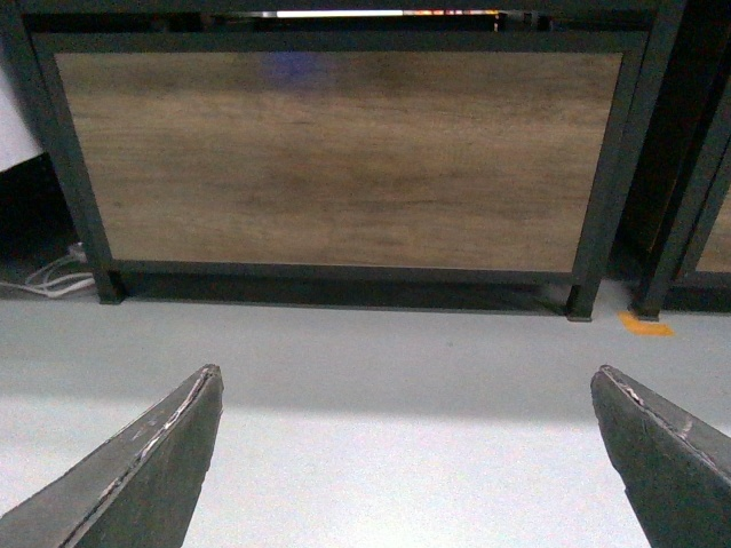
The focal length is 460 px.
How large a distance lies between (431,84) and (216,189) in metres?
0.435

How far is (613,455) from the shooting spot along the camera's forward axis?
0.091 metres

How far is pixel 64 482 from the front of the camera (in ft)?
0.216

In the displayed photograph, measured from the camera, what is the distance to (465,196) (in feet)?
2.759

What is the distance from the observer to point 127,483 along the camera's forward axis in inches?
2.63

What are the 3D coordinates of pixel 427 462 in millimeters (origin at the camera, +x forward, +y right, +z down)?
(682, 93, 285)

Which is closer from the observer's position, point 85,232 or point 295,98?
point 295,98

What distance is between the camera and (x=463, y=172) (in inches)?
32.26

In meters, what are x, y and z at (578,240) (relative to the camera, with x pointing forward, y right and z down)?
(0.872, 0.409, -0.064)

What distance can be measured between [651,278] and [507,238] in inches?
13.38

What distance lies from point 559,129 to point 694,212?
1.076 feet

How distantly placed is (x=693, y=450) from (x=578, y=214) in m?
0.858

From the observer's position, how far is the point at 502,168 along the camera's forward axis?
2.662 feet

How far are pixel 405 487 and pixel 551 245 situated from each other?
1.732ft

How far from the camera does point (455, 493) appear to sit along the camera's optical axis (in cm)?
63.6

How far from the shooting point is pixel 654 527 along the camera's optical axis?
8.1cm

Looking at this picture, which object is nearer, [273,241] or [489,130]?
[489,130]

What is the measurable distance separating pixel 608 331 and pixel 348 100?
705 mm

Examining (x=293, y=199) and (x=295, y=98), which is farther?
(x=293, y=199)

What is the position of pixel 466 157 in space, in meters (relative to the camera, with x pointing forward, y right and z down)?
(0.804, 0.177, -0.206)

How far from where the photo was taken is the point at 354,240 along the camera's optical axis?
0.903 meters
